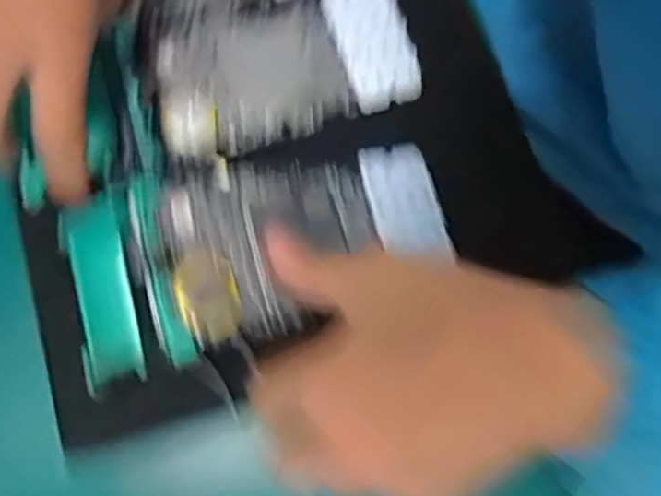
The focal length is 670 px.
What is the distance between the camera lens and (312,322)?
0.272 meters

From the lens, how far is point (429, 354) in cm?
23.4

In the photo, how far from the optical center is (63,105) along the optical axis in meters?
0.269

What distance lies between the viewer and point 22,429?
1.095 ft

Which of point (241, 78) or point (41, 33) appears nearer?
point (41, 33)

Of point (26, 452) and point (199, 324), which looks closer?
point (199, 324)

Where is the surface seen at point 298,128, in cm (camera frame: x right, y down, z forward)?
(-1.6, -5.8, 32.2)

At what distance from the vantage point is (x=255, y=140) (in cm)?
32.0

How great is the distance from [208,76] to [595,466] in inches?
9.41

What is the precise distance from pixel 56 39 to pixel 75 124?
34mm

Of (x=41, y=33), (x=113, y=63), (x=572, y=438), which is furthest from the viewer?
(x=113, y=63)

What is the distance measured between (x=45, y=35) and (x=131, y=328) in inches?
5.10

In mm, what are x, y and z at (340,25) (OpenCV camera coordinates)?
(5, -113, 337)

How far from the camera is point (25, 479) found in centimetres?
33.1

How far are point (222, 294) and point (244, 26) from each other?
5.72 inches

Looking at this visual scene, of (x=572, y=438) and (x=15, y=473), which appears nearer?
(x=572, y=438)

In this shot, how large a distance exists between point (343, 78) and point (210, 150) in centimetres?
7.5

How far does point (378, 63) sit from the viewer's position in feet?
1.090

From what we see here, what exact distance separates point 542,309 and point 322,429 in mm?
87

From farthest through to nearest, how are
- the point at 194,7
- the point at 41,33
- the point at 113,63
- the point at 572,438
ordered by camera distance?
the point at 194,7 → the point at 113,63 → the point at 41,33 → the point at 572,438

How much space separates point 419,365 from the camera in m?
0.234

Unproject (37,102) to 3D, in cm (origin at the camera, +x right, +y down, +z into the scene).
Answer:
(-11.7, -5.8, 26.5)

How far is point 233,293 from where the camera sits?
27.1cm
